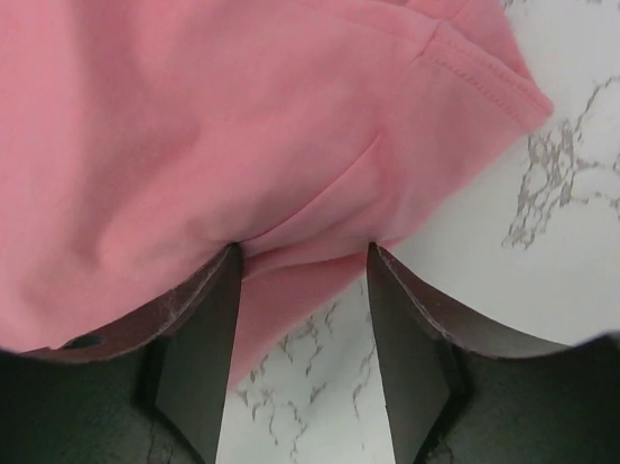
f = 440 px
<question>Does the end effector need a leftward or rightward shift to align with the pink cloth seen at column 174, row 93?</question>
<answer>Left</answer>
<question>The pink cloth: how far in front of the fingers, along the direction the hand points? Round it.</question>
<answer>4 cm</answer>
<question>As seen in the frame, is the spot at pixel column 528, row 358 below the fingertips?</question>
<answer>Yes</answer>
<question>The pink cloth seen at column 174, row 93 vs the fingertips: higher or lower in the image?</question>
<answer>Higher</answer>
